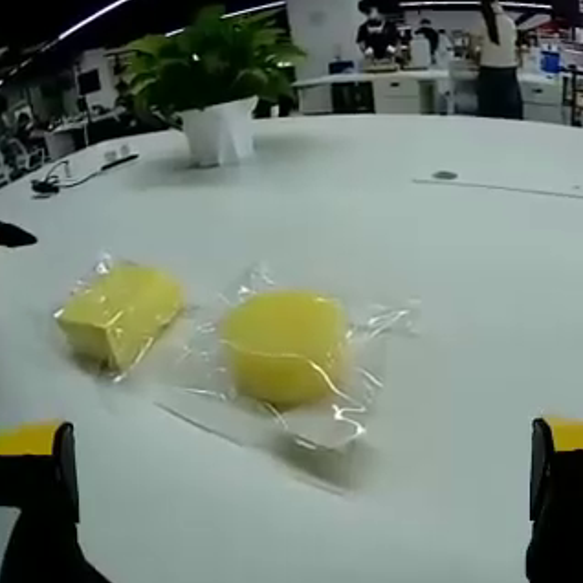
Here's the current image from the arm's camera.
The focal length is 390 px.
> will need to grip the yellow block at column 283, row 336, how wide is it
0.070 m.
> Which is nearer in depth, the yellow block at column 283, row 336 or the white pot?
The yellow block.
